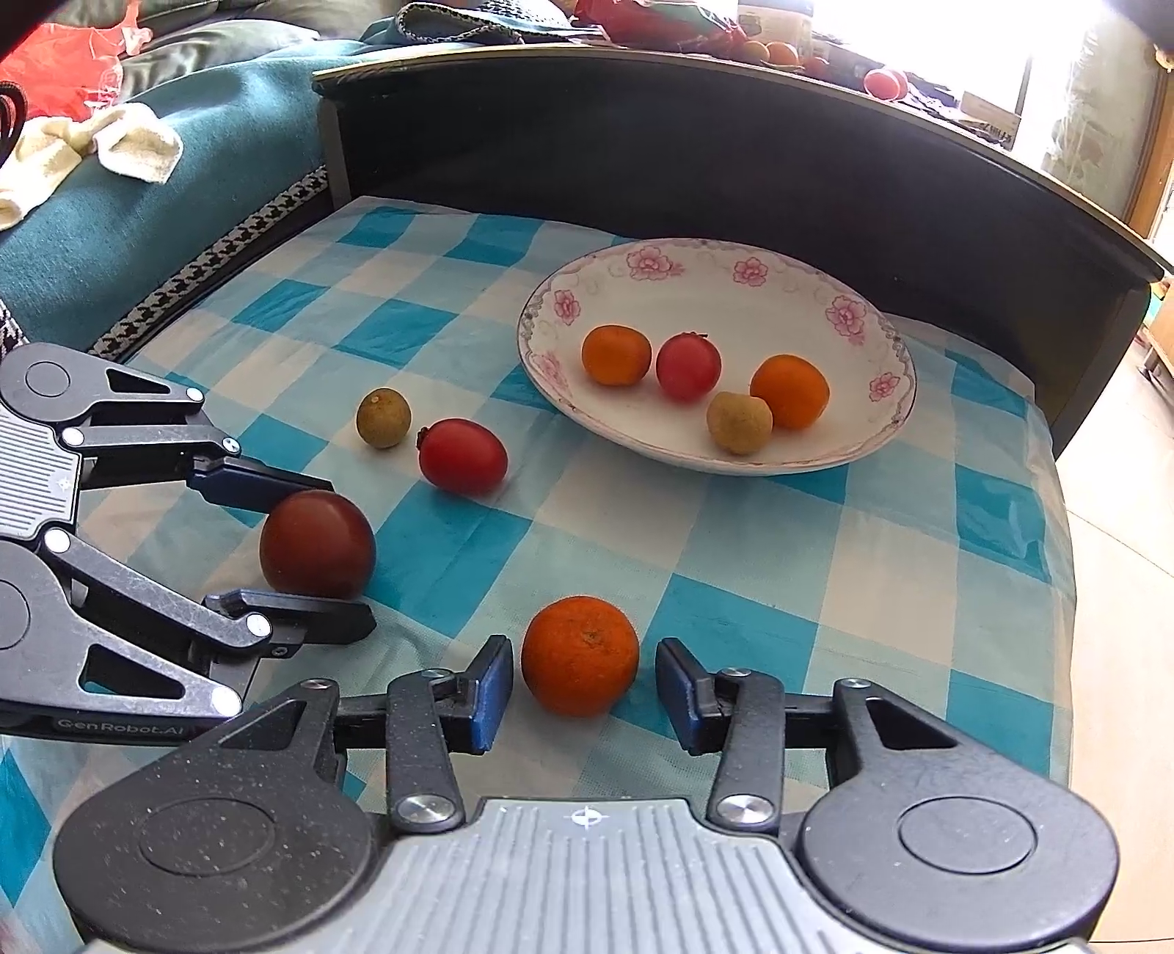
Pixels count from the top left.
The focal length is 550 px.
the blue-and-white checked cloth located at (844, 587) / the teal blanket located at (183, 191) distance: 0.48 m
width of the orange located at (580, 654): 0.03 m
range to the blue-and-white checked cloth located at (844, 587): 0.18 m
